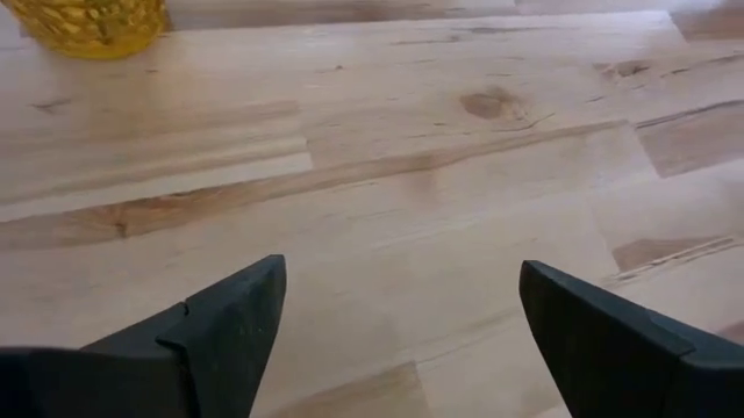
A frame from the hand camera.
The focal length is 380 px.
From the wrist camera's point of view, how high or low is the yellow vase relative to the gripper's aim?
3.0 inches up.

Approach-axis distance from fingertips to the yellow vase, please.
3.0 inches.

Does aligning the hand with the yellow vase involve moving right? Answer yes or no.
No.

